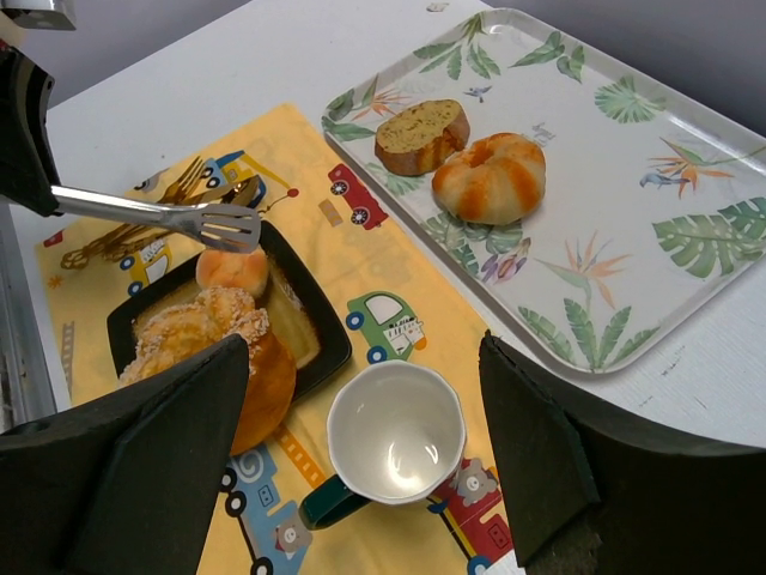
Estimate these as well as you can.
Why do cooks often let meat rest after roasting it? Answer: Resting helps the meat keep more of its juices when it is cut.
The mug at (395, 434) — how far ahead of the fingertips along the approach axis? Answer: 6.2 centimetres
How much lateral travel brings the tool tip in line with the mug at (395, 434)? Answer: Right: 1.5 centimetres
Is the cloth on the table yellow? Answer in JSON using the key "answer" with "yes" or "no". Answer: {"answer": "yes"}
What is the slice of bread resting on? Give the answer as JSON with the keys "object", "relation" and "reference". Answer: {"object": "slice of bread", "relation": "on", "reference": "tray with a leaf and flower pattern"}
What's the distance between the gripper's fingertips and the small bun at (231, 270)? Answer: 30.7 centimetres
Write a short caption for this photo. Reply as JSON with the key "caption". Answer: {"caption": "A robot gripper over a table set with baked goods and a cup"}
